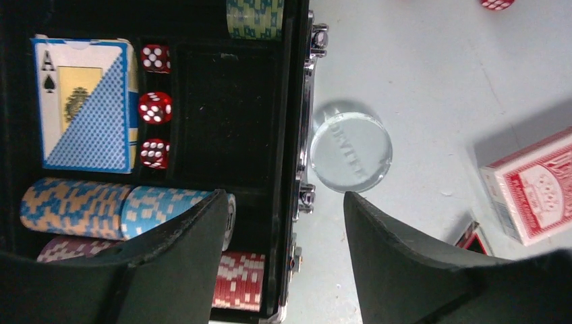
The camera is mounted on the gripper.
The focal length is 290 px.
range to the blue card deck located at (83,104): 198 millimetres.
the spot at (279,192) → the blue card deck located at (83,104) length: 148 millimetres.
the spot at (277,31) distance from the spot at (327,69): 58 millimetres.
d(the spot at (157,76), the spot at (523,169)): 275 millimetres.
